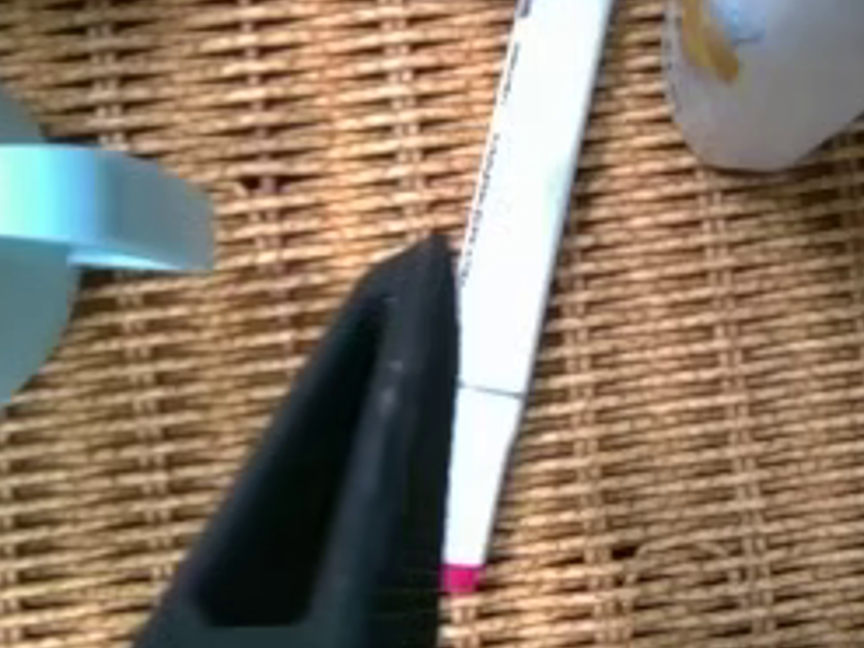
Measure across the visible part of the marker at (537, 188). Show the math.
Real size ≈ 1.8 cm
Opposite edges: (480, 175), (572, 196)
Apparent size = √((572 - 480)² + (196 - 175)²) = 94 px
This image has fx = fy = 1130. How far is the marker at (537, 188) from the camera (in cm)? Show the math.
Depth = focal length · real size / apparent size = 1130 · 1.8 / 94 = 21.6 cm
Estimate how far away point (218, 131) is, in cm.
22.0
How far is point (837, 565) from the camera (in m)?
0.22
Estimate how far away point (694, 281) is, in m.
0.23
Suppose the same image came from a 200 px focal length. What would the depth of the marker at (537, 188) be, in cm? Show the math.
Depth = focal length · real size / apparent size = 200 · 1.8 / 94 = 3.8 cm
